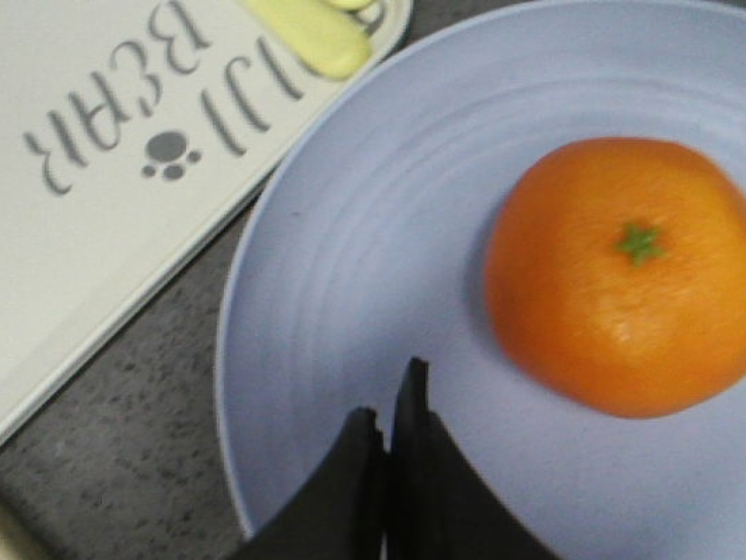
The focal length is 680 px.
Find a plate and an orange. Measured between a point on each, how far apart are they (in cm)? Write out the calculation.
Plate: pixel (704, 511), depth ≈ 19.6 cm
Orange: pixel (637, 286), depth ≈ 15.4 cm
Gap across the image ≈ 7.1 cm
Depth gap = 19.6 - 15.4 = 4.2 cm
Distance = √(gap across the image² + depth gap²) = √(7.1² + 4.2²) = 8.2 cm
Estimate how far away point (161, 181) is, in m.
0.235
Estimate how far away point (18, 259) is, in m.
0.233
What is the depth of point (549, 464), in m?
0.202
